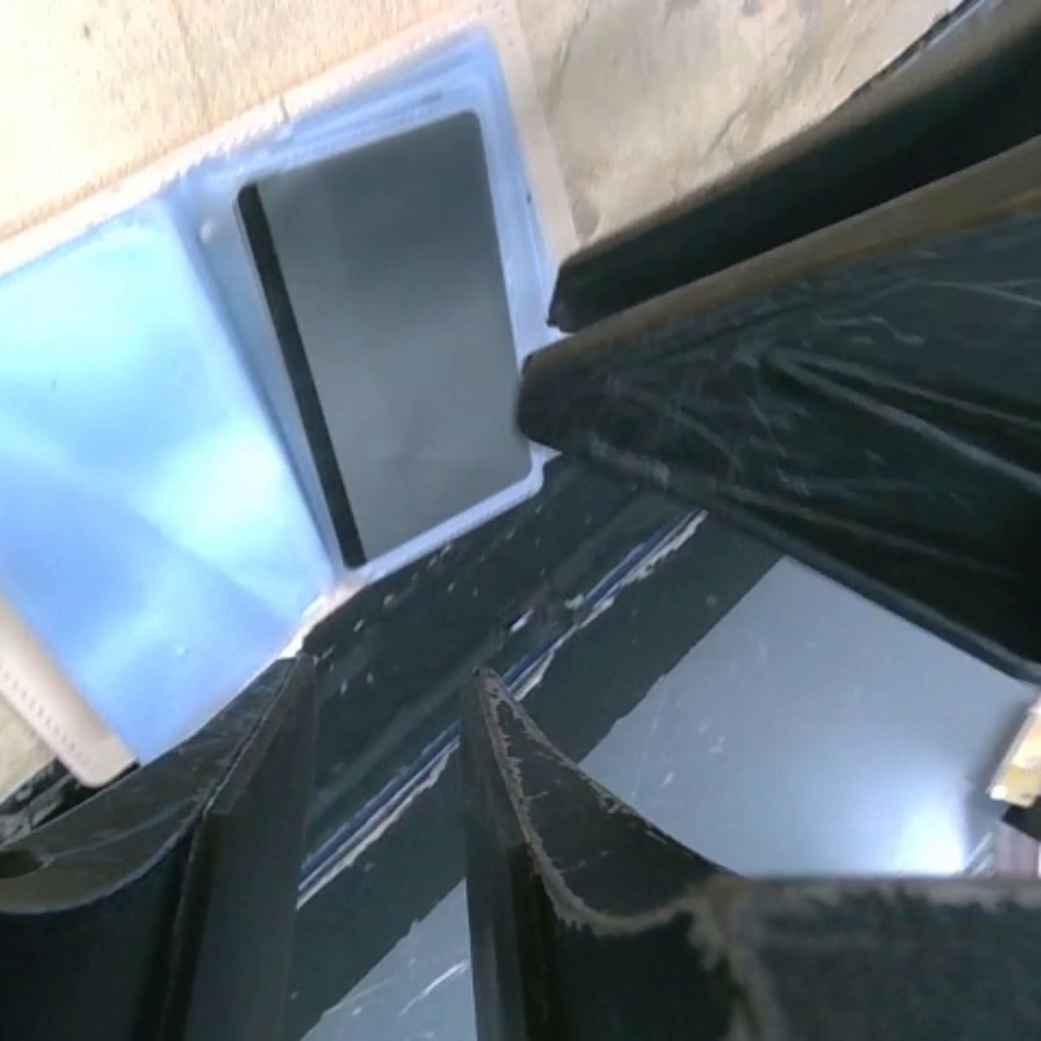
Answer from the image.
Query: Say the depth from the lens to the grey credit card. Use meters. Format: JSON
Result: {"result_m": 0.184}
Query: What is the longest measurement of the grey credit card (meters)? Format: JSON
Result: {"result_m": 0.084}
